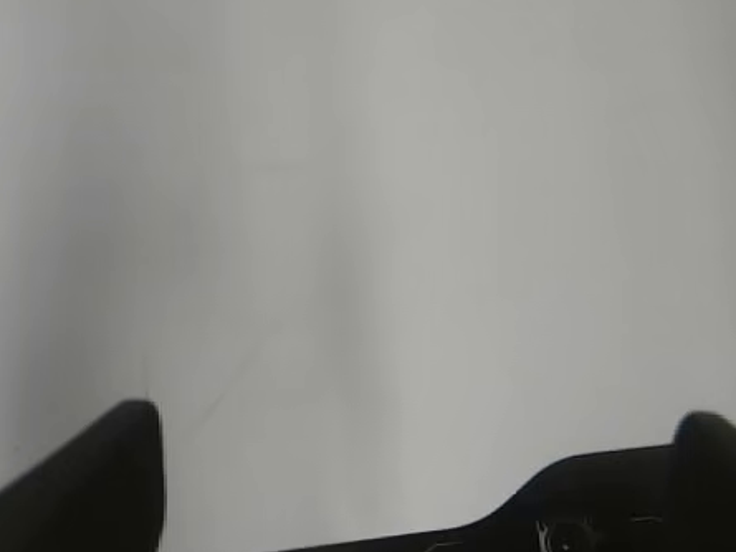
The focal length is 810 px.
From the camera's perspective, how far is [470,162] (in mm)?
408

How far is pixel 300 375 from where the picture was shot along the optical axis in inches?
14.95

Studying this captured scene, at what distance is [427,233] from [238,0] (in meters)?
0.156

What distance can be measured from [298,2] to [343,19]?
0.97 inches

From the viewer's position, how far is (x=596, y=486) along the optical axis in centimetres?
37.6

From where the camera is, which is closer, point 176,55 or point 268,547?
point 268,547

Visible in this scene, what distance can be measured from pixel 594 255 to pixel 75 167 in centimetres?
25.6

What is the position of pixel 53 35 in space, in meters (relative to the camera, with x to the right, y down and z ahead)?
(-0.155, -0.119, 0.407)

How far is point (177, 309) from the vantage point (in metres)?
0.382

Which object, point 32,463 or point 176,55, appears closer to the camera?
point 32,463

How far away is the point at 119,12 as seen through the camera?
0.412 m

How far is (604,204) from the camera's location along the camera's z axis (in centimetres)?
40.8

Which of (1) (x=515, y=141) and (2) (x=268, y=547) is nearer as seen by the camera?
(2) (x=268, y=547)

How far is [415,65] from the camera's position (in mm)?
417

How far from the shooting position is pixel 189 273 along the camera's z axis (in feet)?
1.268

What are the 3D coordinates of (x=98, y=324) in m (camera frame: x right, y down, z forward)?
(-0.122, 0.022, 0.379)

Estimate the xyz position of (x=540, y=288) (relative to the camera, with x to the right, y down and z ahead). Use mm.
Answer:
(85, 6, 396)

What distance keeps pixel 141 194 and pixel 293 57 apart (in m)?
0.103

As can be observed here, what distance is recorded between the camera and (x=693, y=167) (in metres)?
0.416

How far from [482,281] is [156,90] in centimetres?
18.6

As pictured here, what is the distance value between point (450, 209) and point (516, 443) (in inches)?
4.59
